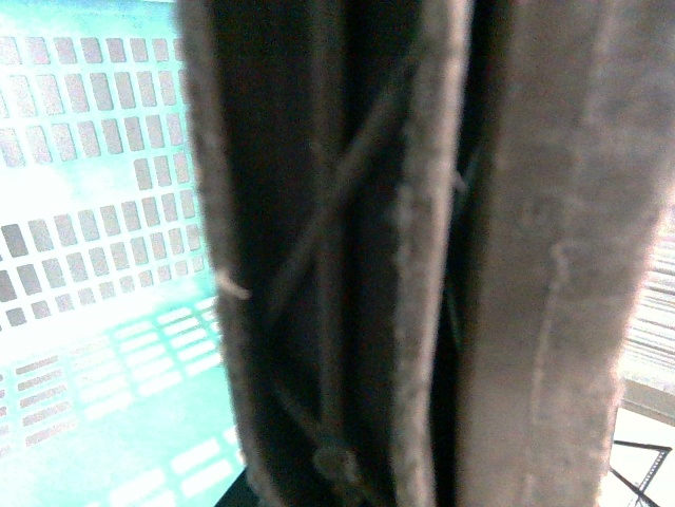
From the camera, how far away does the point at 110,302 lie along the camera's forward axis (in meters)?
0.274

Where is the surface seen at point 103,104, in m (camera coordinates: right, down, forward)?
(-0.131, -0.088, 0.235)

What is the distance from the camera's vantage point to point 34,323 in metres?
0.251

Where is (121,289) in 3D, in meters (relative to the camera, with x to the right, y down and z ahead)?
(-0.142, 0.020, 0.276)

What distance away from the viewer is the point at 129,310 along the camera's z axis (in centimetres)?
28.4

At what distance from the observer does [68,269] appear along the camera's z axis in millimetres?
253

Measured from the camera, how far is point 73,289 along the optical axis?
0.848 ft

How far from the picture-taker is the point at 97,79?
230 mm

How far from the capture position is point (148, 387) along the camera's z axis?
0.251 meters

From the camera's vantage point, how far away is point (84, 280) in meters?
0.260

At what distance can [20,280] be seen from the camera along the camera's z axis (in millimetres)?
240

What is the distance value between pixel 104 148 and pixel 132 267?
7.7 cm

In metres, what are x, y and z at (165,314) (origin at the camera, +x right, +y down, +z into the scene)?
(-0.121, 0.038, 0.296)
